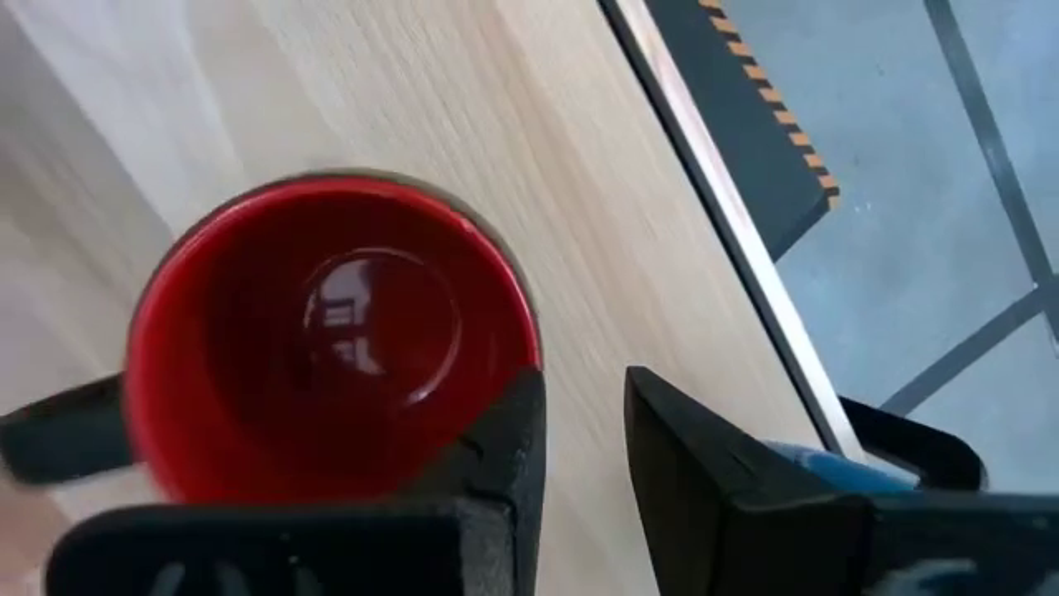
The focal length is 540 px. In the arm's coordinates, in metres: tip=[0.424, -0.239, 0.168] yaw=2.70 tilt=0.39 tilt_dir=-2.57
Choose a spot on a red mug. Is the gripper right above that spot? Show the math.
Red mug: at (331, 358)
Where the gripper would land: (503, 335)
Error right in the image ≈ -0.064 m
Error up in the image ≈ -0.004 m
Image right, in the arm's axes = (cos(yaw), sin(yaw)) = (cos(2.70), sin(2.70)) = (-0.904, 0.427)
Image up, in the arm's axes = (-sin(yaw), cos(yaw)) = (-0.427, -0.904)
Move = error right × image right + error up × image up = -0.064 × (-0.904, 0.427) + (-0.004) × (-0.427, -0.904) = (0.060, -0.024) m
New position = tip + move = (0.424, -0.239) + (0.060, -0.024) = (0.484, -0.263) m
Distance to move = √(0.060² + (-0.024)²) = 0.065 m
Lined up (within 0.02 m)? 0.065 ≥ 0.02, so no
